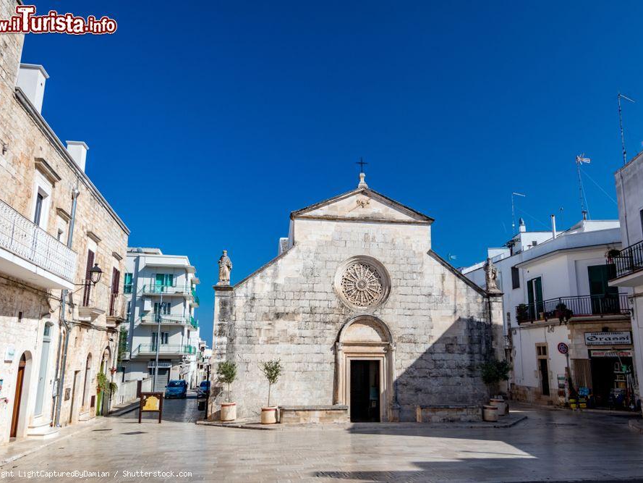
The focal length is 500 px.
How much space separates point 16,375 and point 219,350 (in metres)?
6.73

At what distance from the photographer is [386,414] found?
17838 millimetres

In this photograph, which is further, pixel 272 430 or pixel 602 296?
pixel 602 296

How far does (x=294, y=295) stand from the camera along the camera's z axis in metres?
18.2

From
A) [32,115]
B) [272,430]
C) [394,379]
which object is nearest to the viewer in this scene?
[32,115]

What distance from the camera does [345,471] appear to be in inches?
360

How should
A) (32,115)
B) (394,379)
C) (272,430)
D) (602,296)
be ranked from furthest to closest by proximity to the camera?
(602,296) > (394,379) > (272,430) > (32,115)

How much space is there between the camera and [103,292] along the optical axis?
18.1 m

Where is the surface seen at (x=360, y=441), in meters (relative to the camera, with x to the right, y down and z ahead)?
(1.02, 5.21, 12.98)

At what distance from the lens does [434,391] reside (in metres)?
18.0

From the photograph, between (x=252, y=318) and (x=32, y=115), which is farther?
(x=252, y=318)

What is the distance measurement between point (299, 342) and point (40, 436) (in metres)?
8.22

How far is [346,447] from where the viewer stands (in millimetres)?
11984

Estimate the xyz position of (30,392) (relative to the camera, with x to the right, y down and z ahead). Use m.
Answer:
(-7.25, 3.76, 12.52)

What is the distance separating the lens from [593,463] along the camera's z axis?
9.90 m

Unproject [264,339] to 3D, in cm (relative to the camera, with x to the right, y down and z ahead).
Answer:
(-202, 349, 1769)

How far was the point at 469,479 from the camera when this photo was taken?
850 cm

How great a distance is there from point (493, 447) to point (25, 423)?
37.9 feet

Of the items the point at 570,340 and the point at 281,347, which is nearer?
the point at 281,347

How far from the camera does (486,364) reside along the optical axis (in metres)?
17.9

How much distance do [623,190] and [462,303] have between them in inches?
268

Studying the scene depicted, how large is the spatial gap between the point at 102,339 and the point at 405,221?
12.2m

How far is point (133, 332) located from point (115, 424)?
23.0m
